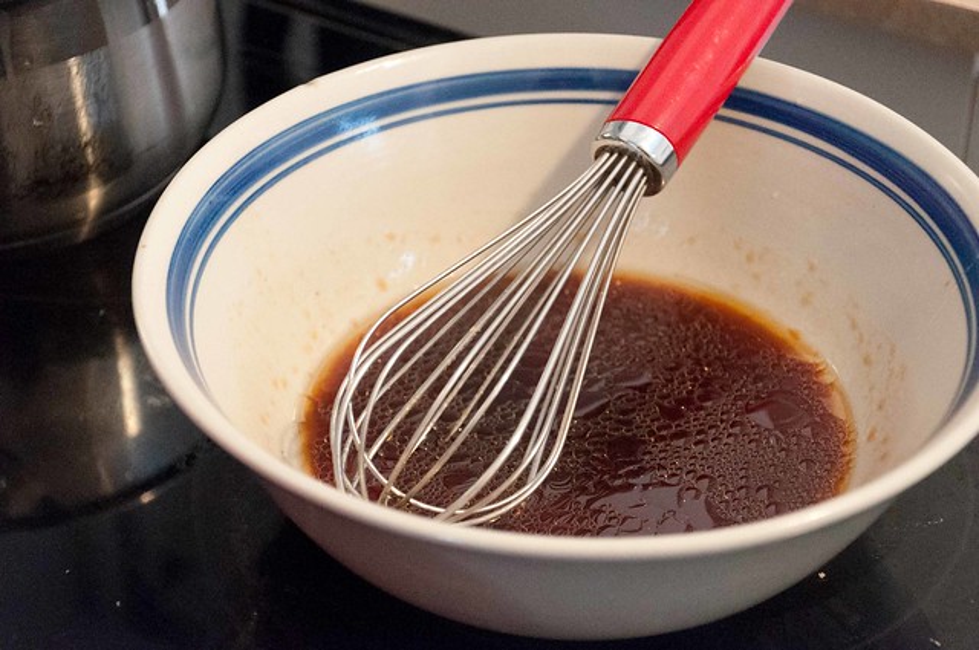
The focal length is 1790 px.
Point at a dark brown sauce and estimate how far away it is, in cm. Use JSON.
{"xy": [666, 424], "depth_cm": 56.1}
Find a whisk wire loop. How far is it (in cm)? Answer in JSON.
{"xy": [488, 351], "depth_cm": 59.5}
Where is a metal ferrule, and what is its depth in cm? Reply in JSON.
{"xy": [640, 150], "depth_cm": 54.9}
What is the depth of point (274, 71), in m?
0.72
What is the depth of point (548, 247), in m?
0.56
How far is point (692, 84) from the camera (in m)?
0.55
